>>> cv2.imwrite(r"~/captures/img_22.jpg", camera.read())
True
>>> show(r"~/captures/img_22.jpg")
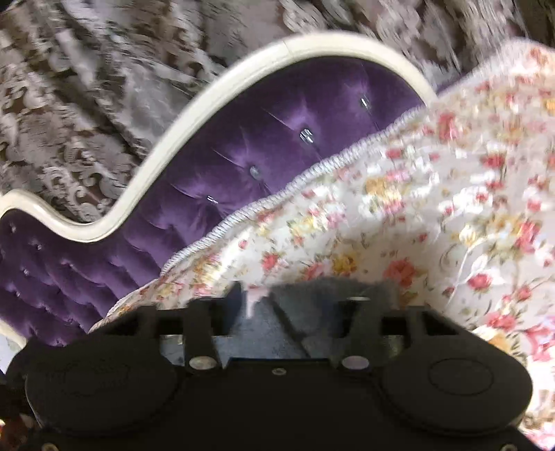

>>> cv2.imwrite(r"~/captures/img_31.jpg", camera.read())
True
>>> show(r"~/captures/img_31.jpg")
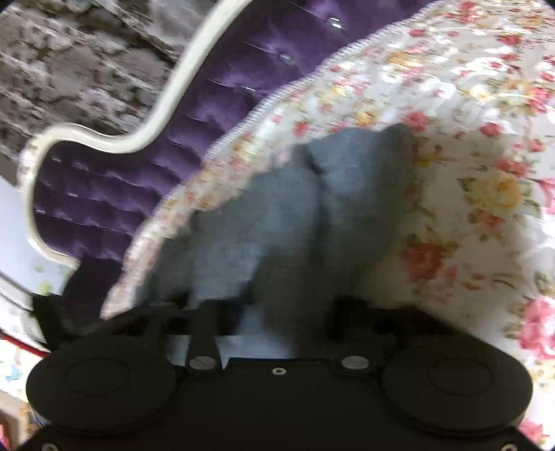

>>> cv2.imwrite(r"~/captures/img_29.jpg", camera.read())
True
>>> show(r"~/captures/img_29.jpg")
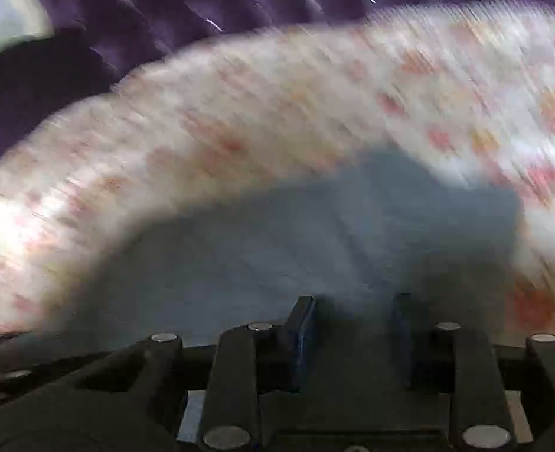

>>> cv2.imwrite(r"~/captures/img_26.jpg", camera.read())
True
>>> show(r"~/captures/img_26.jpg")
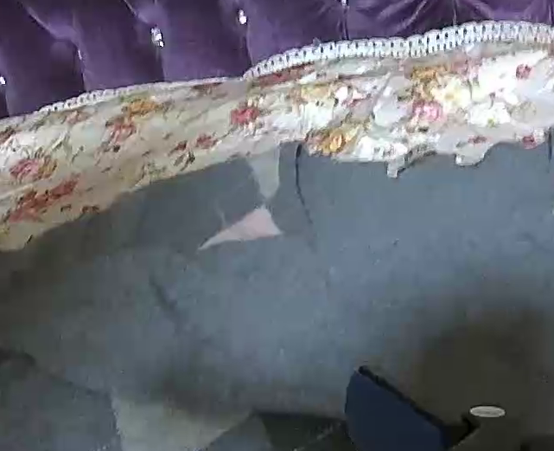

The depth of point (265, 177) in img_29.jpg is 303 mm.
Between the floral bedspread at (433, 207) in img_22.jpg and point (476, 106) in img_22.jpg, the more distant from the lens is point (476, 106) in img_22.jpg.
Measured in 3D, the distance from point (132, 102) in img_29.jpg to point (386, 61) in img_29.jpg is 357 mm.
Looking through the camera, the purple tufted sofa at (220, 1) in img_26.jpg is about 553 mm away.
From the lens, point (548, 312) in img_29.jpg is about 144 mm away.
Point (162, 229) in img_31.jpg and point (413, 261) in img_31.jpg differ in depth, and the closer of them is point (413, 261) in img_31.jpg.
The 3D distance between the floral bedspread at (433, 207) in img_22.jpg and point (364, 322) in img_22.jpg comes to 143 mm.
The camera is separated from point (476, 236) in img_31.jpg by 92 mm.
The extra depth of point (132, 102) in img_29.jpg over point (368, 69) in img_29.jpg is 174 mm.
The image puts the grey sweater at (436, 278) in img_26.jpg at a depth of 272 mm.
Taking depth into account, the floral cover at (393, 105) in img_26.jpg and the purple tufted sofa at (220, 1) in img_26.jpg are 225 mm apart.
